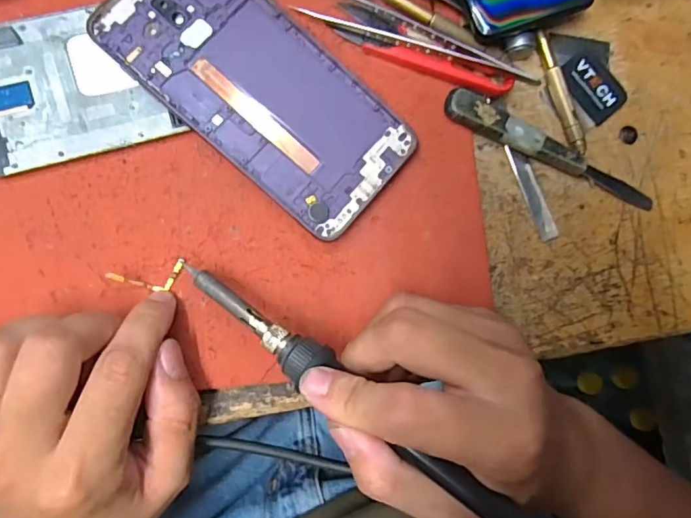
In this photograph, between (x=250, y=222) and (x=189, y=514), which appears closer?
(x=250, y=222)

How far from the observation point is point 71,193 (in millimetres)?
244

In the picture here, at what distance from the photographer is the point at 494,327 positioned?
220 millimetres

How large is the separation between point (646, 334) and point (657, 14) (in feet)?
0.617

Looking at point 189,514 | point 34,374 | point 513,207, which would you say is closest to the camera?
point 34,374

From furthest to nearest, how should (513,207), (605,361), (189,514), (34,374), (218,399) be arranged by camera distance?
1. (605,361)
2. (189,514)
3. (513,207)
4. (218,399)
5. (34,374)

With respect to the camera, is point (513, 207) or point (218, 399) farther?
point (513, 207)

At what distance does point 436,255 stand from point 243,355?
11.1cm

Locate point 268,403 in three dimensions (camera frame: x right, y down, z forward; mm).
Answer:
(-39, 72, 255)

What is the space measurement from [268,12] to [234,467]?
343 mm

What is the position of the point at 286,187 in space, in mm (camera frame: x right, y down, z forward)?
(-29, -36, 252)

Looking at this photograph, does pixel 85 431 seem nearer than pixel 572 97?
Yes

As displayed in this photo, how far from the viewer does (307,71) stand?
0.840 feet

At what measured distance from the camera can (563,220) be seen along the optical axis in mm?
285

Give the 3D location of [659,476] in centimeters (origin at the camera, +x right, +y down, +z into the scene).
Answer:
(16.3, 11.2, 26.5)

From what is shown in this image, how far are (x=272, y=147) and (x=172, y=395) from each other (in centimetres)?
12.5

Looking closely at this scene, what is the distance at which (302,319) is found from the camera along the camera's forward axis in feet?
0.837

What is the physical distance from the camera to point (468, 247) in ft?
0.886

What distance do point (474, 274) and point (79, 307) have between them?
197mm

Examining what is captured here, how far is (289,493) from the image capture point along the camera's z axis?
0.380 m

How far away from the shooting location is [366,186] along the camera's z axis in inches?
10.17

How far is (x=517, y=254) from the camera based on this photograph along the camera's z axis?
0.280 metres

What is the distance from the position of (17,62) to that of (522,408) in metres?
0.271
